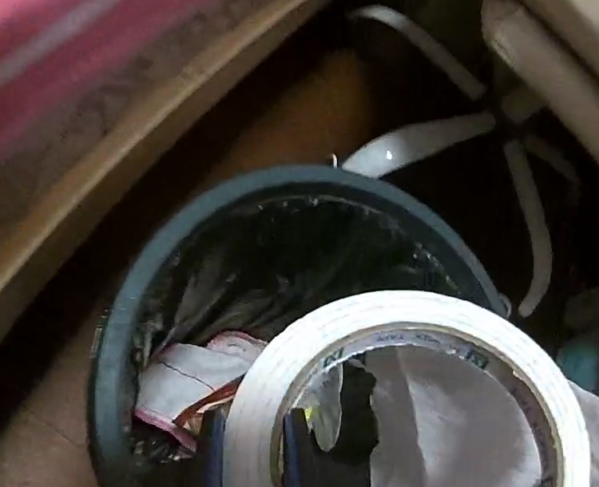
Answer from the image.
the spot at [233, 112] or the spot at [244, 419] farther away: The spot at [233, 112].
depth gap the spot at [105, 176] vs the spot at [275, 481]: 18.6cm.
the spot at [308, 479] depth (from camera): 8.7cm.
farthest of the spot at [573, 368] and the spot at [342, 348]: The spot at [573, 368].
